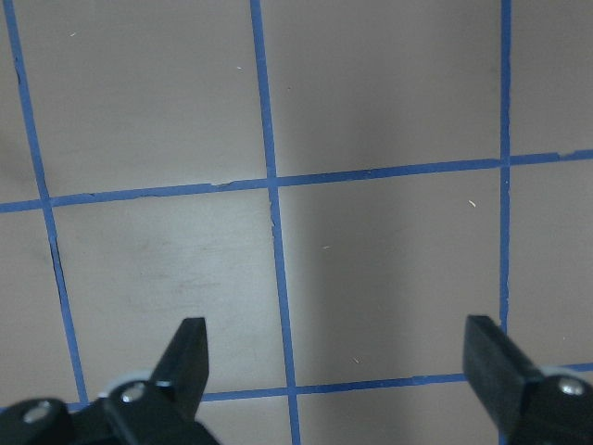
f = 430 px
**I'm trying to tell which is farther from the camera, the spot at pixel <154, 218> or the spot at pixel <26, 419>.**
The spot at pixel <154, 218>.

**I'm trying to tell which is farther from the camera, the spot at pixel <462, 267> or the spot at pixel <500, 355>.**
The spot at pixel <462, 267>.

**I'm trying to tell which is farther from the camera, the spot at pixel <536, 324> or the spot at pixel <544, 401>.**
The spot at pixel <536, 324>.

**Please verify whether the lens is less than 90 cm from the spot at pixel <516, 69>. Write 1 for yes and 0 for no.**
1

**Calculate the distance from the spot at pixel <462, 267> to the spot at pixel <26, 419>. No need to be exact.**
About 44 cm.

